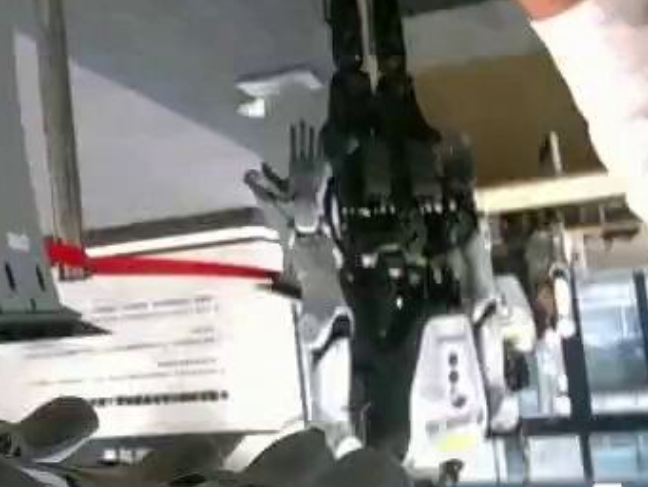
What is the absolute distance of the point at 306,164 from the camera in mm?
2035

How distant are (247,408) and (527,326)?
370.3 cm

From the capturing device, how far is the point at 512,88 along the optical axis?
3023 mm

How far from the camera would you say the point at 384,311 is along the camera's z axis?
6.754ft

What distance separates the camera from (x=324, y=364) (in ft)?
6.366

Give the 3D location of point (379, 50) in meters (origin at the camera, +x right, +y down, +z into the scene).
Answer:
(0.137, -0.513, 2.239)

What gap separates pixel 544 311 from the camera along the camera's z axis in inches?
185.92

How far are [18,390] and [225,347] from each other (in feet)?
7.217

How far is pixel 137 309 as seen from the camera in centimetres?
776.9

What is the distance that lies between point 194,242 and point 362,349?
5.585 meters

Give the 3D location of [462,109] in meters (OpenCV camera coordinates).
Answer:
(0.476, -0.475, 3.032)

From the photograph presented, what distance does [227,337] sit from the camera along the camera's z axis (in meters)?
7.704

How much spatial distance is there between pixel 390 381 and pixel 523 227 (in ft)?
9.298

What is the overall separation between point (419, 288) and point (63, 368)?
21.127 feet

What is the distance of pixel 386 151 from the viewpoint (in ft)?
7.053

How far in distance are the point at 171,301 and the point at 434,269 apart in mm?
5813

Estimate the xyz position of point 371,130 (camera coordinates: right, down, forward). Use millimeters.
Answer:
(112, -289, 2149)

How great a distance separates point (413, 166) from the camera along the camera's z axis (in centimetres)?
220.4
